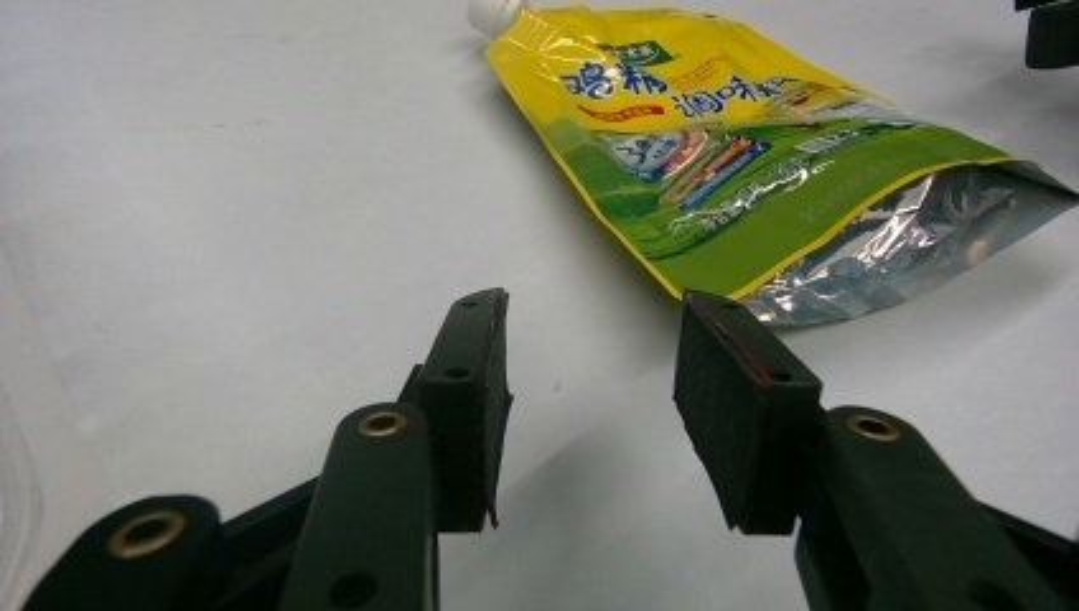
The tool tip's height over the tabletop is 2.7 cm.
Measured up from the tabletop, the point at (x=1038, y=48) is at 3.2 cm.
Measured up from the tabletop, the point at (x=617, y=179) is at 1.8 cm.
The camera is 11.7 cm above the tabletop.
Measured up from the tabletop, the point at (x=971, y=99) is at 0.0 cm.
